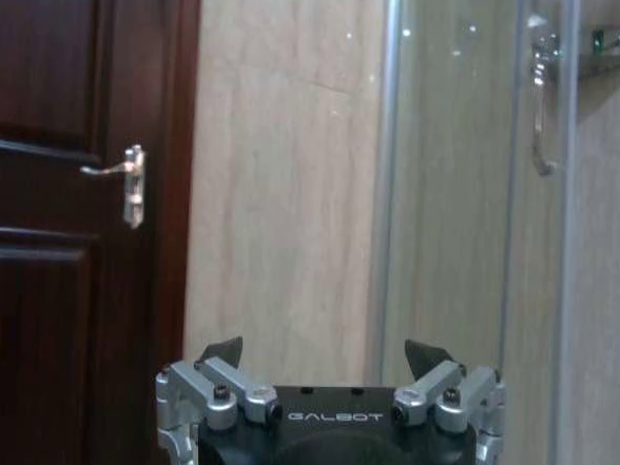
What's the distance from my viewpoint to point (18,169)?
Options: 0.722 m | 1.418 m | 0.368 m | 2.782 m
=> 0.722 m
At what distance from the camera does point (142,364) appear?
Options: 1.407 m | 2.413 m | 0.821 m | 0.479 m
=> 0.821 m
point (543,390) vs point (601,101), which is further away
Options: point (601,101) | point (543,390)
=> point (601,101)
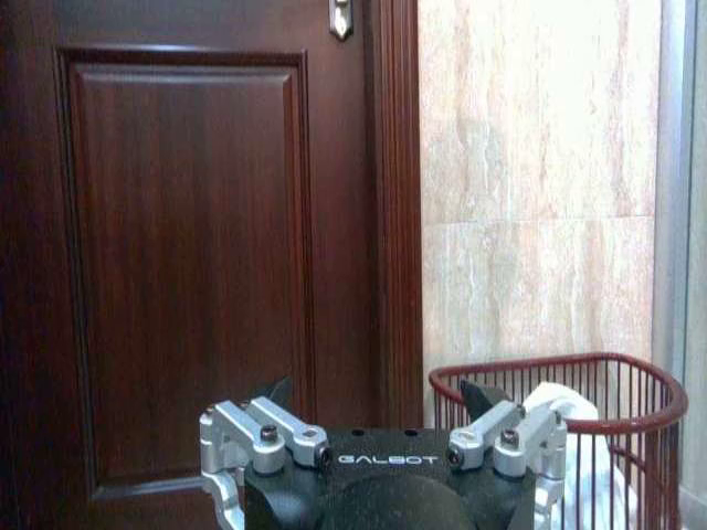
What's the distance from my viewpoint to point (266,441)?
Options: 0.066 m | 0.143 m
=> 0.143 m
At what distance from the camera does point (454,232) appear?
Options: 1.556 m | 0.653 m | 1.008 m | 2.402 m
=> 0.653 m
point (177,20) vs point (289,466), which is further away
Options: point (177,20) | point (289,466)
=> point (177,20)
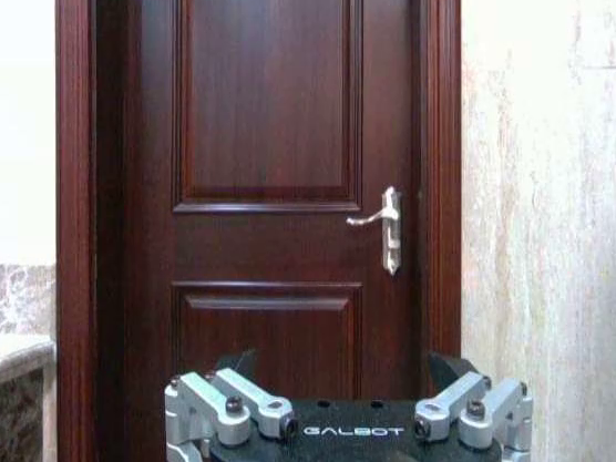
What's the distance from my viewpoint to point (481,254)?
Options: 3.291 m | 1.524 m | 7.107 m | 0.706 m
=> 0.706 m
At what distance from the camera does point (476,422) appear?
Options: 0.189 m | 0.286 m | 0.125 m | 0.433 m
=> 0.125 m
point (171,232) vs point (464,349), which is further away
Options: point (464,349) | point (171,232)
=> point (171,232)
